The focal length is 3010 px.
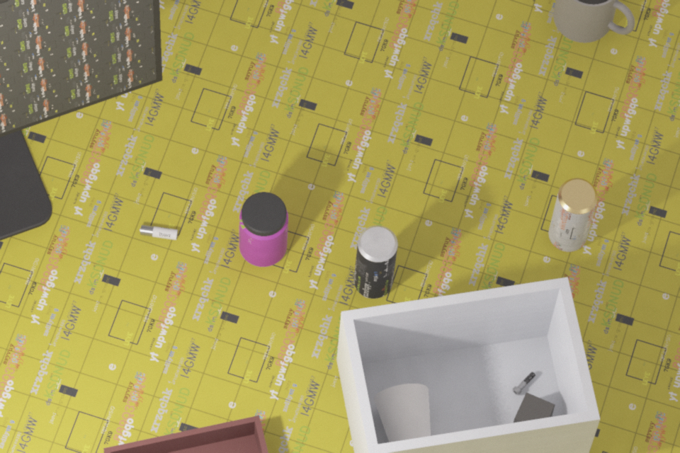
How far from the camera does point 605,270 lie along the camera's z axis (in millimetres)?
4119

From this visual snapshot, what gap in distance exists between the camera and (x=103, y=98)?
13.232ft

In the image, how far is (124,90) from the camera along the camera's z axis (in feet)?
13.237

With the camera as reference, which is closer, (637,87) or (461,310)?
(461,310)

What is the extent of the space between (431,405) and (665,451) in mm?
317

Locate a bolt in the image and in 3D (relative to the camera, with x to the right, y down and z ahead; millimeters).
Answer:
(523, 383), at (246, 211, 4033)

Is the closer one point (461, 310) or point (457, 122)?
point (461, 310)

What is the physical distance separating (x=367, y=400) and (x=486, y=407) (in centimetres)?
24.3

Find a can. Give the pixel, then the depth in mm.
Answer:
[572,214], 4014 mm

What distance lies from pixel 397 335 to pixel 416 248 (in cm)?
18.9

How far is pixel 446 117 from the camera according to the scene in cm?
420.6

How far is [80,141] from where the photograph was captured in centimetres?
416.9

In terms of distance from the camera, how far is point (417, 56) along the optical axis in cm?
424.3

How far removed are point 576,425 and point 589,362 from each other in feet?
0.737

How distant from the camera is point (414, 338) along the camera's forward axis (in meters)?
3.994

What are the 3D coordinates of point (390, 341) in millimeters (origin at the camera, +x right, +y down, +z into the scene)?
(67, 152, 3988)

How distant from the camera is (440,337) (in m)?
4.009

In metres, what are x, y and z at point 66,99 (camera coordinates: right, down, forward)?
(-0.363, -0.168, 3.990)
